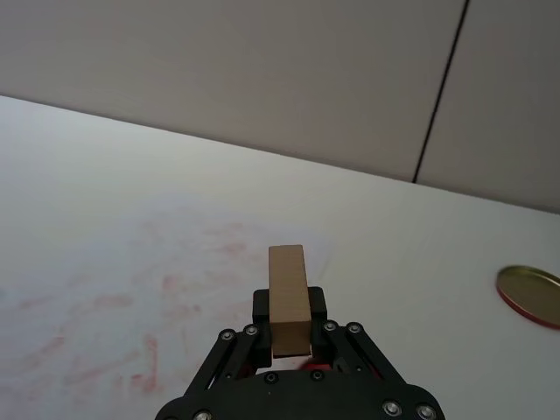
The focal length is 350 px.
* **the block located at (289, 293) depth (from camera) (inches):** 6
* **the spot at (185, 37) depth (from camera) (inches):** 18
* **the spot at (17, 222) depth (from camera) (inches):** 13
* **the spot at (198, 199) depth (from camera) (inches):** 15
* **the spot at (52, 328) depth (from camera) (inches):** 9
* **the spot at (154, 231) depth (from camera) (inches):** 13
